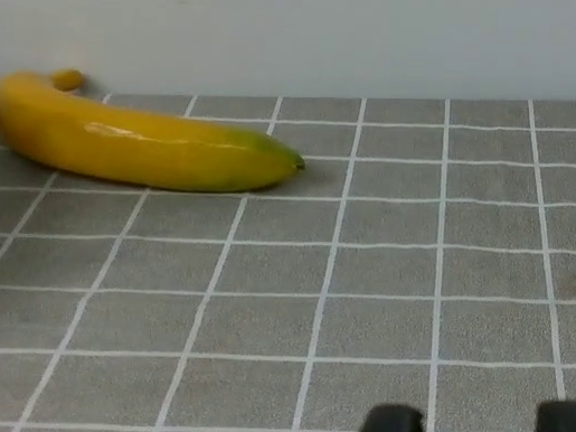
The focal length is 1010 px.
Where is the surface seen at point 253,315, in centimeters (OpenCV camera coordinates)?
(-1.4, 4.1, 42.7)

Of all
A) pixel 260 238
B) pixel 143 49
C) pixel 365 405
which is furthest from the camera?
pixel 143 49

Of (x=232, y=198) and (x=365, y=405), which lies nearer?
(x=365, y=405)

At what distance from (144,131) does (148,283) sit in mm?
88

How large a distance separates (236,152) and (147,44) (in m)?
0.142

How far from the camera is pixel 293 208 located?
1.629 feet

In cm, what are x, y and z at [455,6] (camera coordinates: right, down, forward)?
(9.4, -11.8, 56.4)

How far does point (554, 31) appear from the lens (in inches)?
22.21

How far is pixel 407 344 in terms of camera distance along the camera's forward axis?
40.2 cm

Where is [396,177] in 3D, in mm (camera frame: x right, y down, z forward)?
(55, -20, 516)

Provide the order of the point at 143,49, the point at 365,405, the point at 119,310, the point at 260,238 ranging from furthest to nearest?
the point at 143,49 > the point at 260,238 > the point at 119,310 > the point at 365,405

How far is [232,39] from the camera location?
23.54 inches

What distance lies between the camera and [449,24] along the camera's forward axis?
571 millimetres

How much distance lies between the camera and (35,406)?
0.391 metres

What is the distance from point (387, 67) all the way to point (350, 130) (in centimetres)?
5.5

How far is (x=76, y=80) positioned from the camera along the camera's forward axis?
0.618m

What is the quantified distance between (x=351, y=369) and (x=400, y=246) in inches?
3.42

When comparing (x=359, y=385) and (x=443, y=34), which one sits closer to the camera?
(x=359, y=385)

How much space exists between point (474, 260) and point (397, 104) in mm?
163

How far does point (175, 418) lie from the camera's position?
1.244 feet

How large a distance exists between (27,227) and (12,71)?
0.169 m

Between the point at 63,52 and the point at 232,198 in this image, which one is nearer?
the point at 232,198

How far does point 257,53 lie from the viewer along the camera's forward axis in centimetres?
60.0
